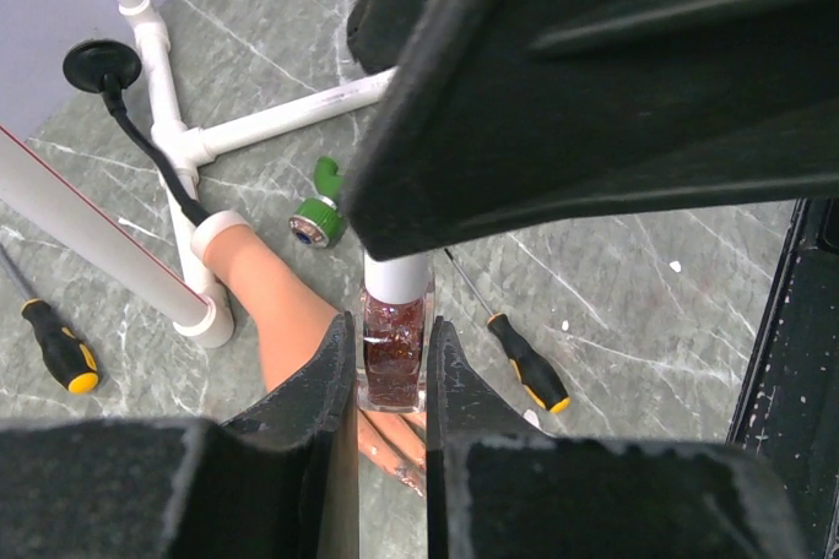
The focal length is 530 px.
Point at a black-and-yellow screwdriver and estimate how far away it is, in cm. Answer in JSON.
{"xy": [70, 365], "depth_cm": 40.6}
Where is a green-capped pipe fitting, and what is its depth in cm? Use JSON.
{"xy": [317, 222], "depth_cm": 43.5}
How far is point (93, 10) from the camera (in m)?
0.554
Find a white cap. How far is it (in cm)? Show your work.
Pixel: (399, 276)
Endpoints: (364, 278), (429, 278)
Size in the image = 429 − 364 = 65 px
Actual size ≈ 1.6 cm
Depth = focal length × actual size / size in the image = 530 × 1.6 / 65 = 13.0 cm
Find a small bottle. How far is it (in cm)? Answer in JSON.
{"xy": [395, 319], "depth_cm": 13.1}
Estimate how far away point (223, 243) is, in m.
0.408
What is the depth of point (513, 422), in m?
0.080
